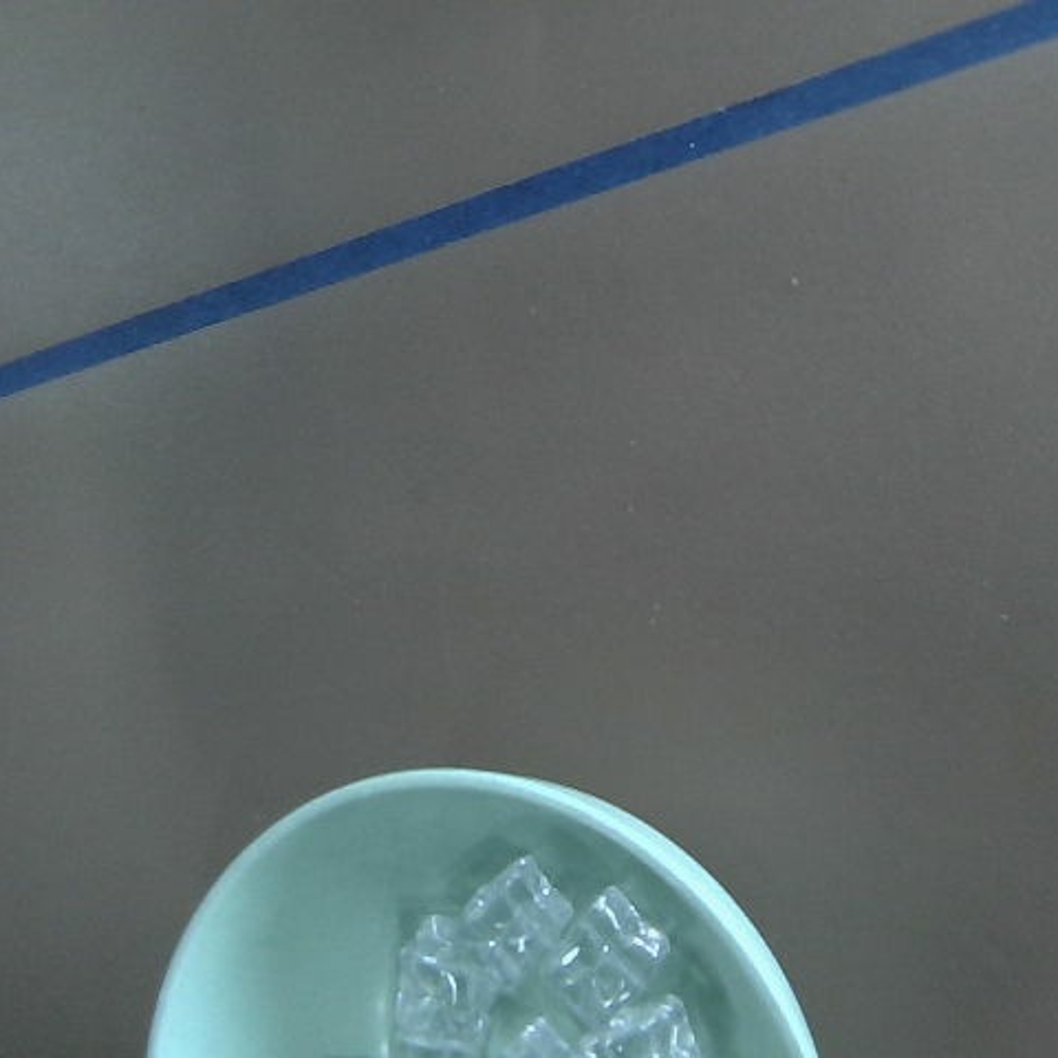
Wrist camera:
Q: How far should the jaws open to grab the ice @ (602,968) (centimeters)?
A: Roughly 2.6 centimeters
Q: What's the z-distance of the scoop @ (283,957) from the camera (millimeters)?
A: Roughly 217 millimeters
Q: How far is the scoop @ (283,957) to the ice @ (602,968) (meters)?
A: Roughly 0.069 meters
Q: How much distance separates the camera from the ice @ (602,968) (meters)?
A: Roughly 0.224 meters
